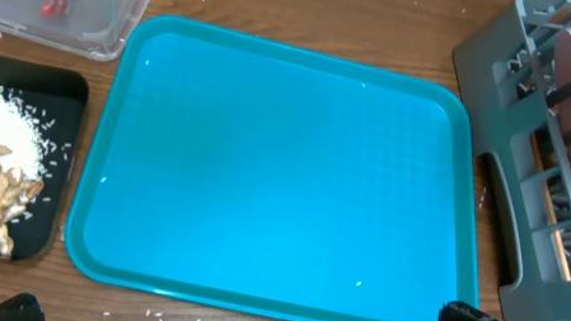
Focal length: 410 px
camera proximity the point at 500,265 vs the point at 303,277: The point at 303,277
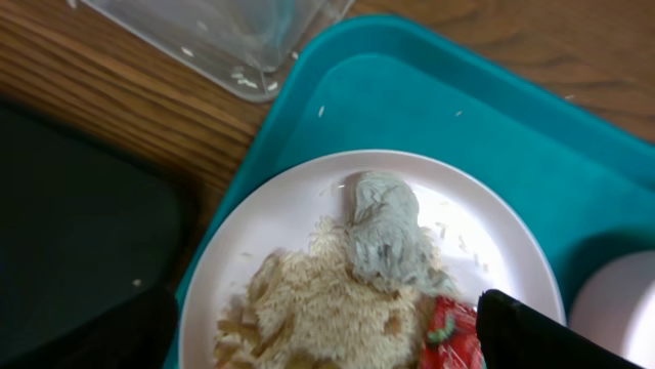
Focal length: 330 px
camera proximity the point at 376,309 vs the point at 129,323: The point at 129,323
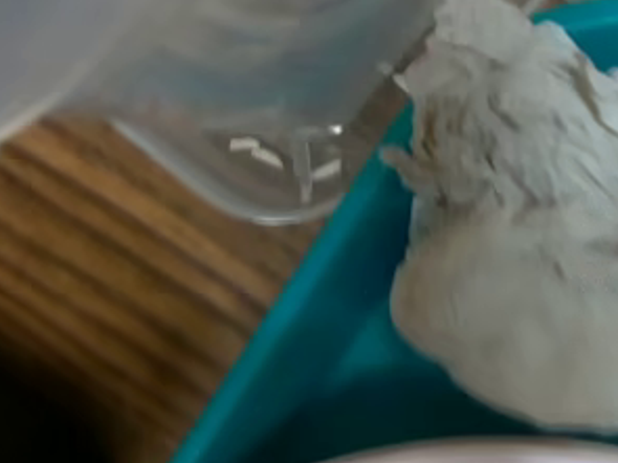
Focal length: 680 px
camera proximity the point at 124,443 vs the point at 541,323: The point at 541,323
